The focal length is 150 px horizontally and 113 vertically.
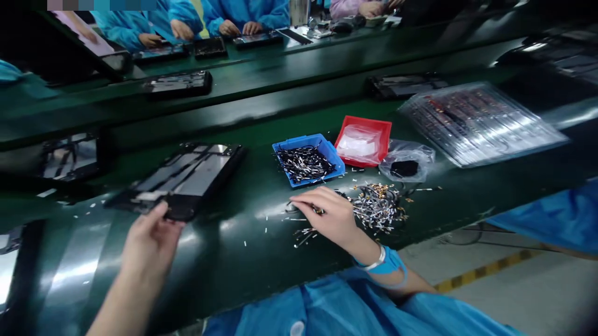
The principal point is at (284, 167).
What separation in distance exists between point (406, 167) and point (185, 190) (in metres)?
0.469

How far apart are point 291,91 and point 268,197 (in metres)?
0.524

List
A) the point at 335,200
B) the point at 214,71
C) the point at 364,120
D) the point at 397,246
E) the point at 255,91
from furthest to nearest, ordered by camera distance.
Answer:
the point at 214,71 > the point at 255,91 > the point at 364,120 > the point at 397,246 > the point at 335,200

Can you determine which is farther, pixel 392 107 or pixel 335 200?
pixel 392 107

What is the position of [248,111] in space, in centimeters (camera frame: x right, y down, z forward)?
(-12.5, -25.6, 50.4)

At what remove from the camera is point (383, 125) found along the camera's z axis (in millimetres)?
340

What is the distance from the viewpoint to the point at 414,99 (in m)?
0.381

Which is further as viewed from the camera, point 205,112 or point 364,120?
point 205,112

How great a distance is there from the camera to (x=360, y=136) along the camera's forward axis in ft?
1.238

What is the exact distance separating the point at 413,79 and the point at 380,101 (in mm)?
180

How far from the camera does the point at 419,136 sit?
1.312 ft

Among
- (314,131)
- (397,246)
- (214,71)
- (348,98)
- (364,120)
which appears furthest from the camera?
(214,71)

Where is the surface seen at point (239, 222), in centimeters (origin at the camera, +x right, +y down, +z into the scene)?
(-9.5, 15.6, 30.6)

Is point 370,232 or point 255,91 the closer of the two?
point 370,232

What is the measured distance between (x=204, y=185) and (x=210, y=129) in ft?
0.959

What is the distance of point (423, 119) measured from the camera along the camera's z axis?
0.383 metres

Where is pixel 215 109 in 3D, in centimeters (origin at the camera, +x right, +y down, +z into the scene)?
(-24.9, -27.2, 52.3)

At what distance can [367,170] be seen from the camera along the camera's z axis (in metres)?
0.361

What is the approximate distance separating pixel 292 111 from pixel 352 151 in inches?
10.77

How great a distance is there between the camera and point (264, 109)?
1.657 feet

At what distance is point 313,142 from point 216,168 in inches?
9.49

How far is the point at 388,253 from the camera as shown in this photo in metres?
0.218

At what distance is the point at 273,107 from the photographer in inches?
19.89
